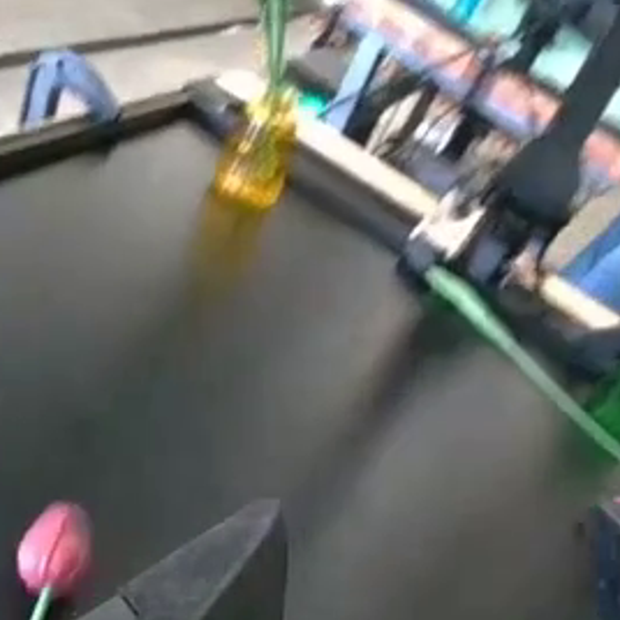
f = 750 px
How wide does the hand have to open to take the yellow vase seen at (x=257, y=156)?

5.5 cm.

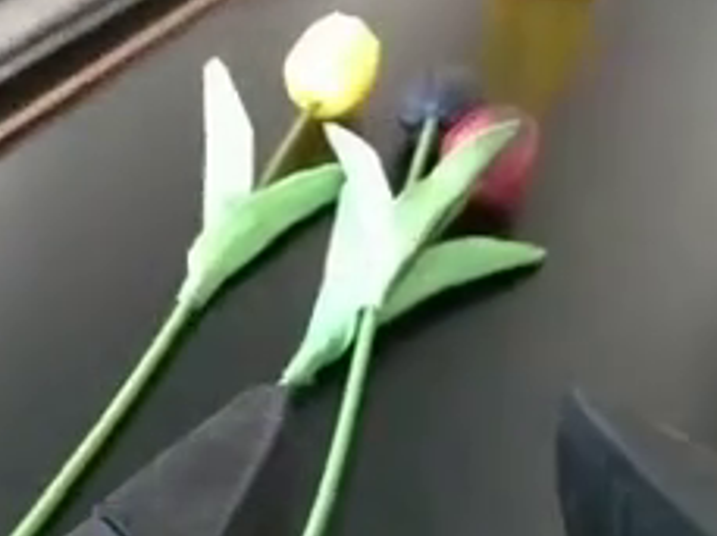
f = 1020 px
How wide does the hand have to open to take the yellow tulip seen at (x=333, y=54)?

3.5 cm.

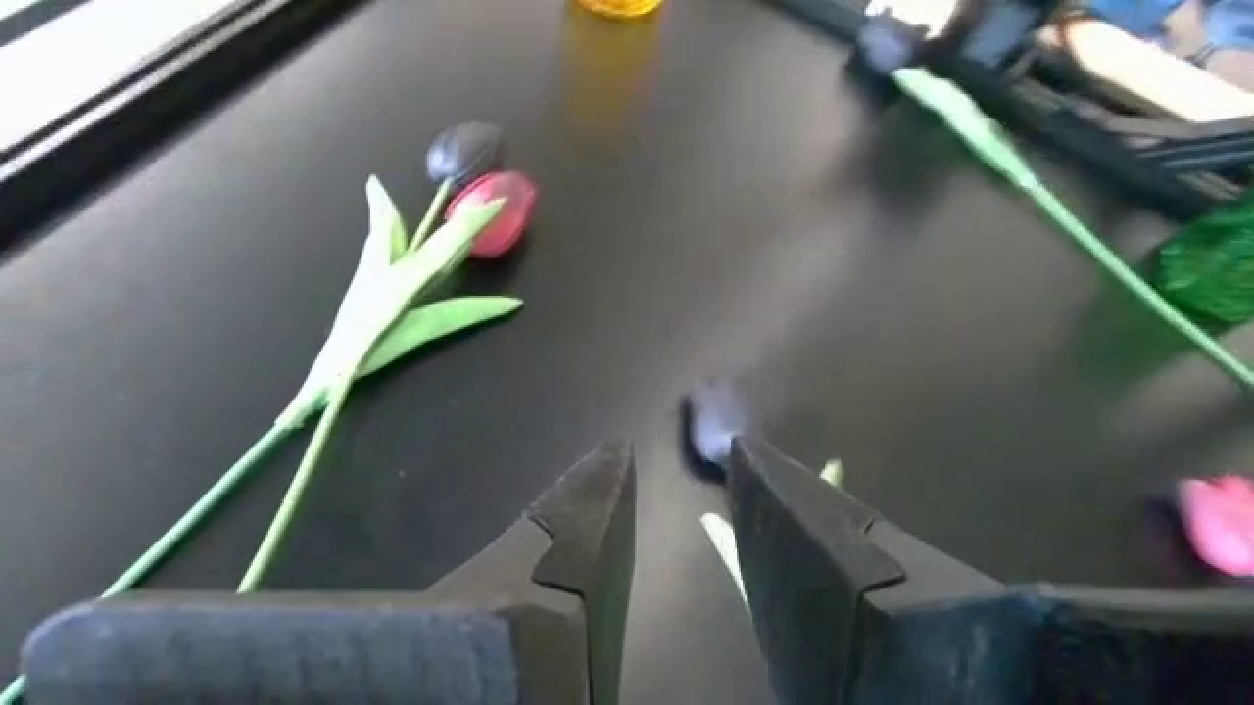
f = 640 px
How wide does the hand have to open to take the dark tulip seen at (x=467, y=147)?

3.7 cm.

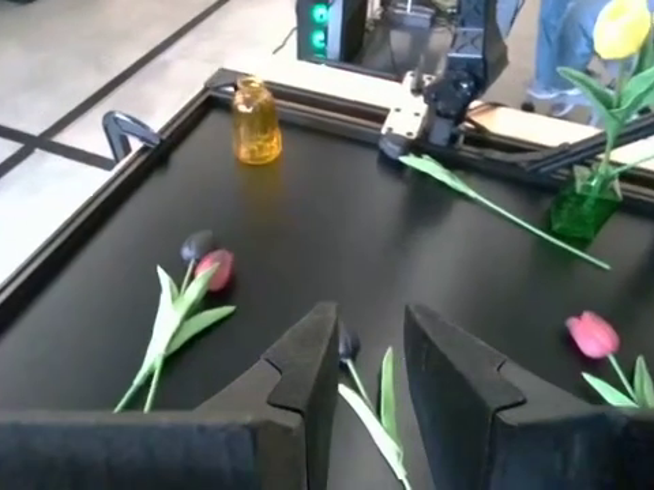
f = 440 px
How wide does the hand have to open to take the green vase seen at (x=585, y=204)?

6.3 cm.

